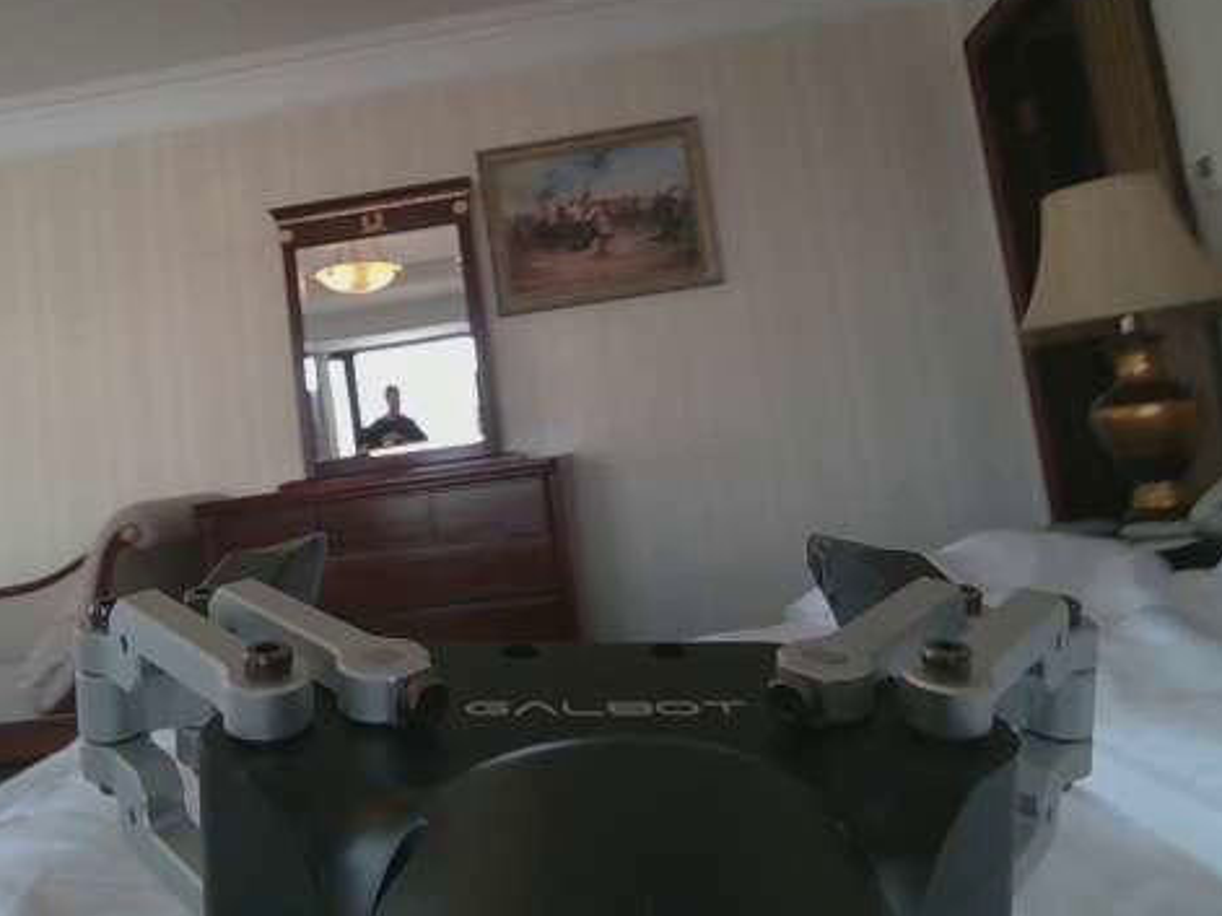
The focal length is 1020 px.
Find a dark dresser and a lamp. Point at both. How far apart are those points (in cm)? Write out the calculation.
Dark dresser: at (447, 554), depth ≈ 310.6 cm
Lamp: at (1122, 260), depth ≈ 205.3 cm
Gap across the image ≈ 166.6 cm
Depth gap = 310.6 - 205.3 = 105.3 cm
Total distance = sqrt(gap across the image^2 + depth gap^2) = sqrt(166.6^2 + 105.3^2) = 197.1 cm
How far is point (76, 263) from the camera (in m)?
3.85
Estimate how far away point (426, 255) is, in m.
3.66
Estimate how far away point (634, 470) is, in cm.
352.7
